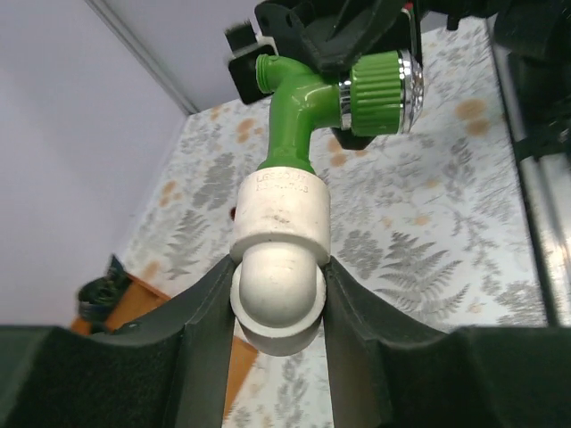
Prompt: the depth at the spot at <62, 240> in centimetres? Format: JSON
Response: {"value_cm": 64.3}

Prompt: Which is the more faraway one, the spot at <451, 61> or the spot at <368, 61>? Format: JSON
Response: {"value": "spot at <451, 61>"}

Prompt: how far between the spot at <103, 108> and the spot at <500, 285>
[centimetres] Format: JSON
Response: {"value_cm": 80.2}

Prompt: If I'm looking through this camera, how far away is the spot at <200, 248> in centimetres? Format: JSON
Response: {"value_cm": 60.8}

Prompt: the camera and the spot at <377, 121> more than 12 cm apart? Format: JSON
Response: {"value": true}

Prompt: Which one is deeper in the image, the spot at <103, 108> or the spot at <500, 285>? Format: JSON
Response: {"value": "spot at <103, 108>"}

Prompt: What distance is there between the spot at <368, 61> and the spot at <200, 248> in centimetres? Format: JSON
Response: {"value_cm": 50.7}

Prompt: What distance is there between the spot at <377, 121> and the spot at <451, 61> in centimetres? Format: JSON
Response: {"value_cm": 51.5}

